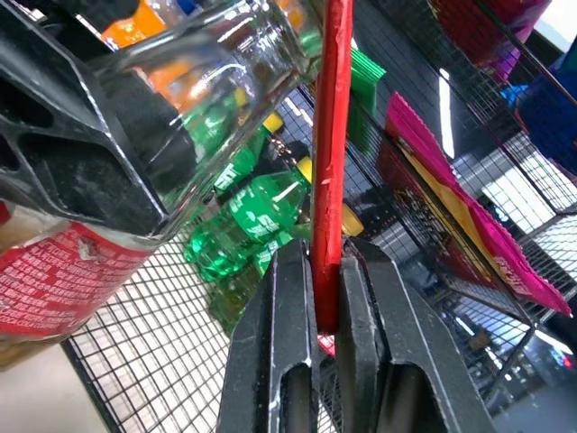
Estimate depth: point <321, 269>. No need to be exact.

0.08 meters

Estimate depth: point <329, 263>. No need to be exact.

0.08 meters

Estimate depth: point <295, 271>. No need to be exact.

0.08 meters

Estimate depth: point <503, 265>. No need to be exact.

0.20 meters

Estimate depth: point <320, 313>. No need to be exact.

0.08 meters

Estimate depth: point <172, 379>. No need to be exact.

0.23 meters

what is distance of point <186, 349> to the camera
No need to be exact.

0.26 meters

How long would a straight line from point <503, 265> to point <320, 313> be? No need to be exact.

0.17 meters

